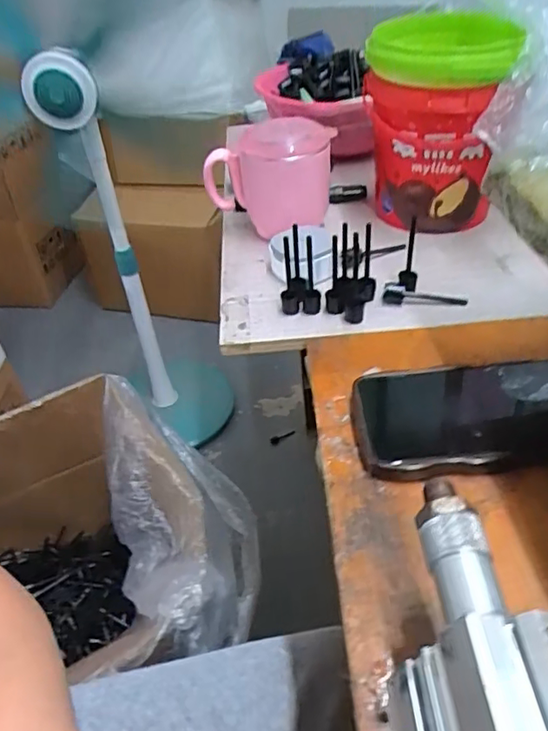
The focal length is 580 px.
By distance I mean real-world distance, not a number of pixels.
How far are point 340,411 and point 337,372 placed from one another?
34mm

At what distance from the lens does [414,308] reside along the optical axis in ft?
1.465

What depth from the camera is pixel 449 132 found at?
0.464m

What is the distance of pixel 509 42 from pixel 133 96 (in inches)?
50.52

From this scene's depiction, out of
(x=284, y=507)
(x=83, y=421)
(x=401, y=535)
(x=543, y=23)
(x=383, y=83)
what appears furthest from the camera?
(x=284, y=507)

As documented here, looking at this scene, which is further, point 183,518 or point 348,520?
point 183,518

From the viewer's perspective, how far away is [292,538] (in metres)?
1.275

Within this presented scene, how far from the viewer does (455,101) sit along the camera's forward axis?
0.450 meters

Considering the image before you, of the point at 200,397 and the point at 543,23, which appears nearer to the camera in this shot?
the point at 543,23

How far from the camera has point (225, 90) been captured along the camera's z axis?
55.53 inches

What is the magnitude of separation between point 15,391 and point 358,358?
103.1 centimetres

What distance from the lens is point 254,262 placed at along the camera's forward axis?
51.6cm

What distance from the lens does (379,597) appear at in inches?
10.68

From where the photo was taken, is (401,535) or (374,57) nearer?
(401,535)

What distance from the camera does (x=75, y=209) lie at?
1581 millimetres

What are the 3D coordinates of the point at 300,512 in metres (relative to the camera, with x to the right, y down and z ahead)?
(0.060, 0.325, 1.277)

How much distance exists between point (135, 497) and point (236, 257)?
1.193 feet

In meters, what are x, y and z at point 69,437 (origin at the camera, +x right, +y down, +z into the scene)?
(-0.294, 0.105, 0.839)

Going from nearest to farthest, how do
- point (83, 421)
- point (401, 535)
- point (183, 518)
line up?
point (401, 535)
point (183, 518)
point (83, 421)

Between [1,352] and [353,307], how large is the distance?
102.0cm

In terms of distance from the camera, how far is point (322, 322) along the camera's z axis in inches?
17.66

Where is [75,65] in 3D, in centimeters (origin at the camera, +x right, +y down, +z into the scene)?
(-27.6, -41.9, 82.2)

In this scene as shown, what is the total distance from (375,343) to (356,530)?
0.157 meters
